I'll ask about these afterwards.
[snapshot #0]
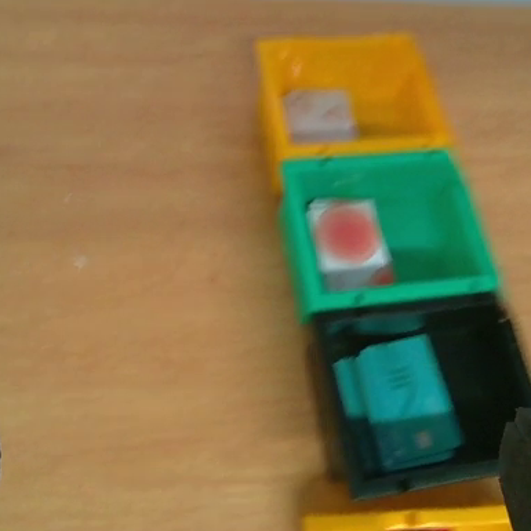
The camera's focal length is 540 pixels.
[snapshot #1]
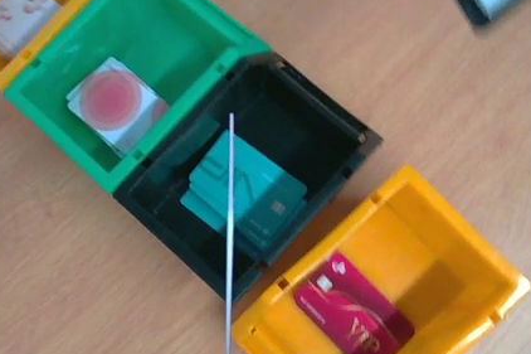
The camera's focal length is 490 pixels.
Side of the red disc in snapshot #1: left.
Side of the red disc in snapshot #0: right.
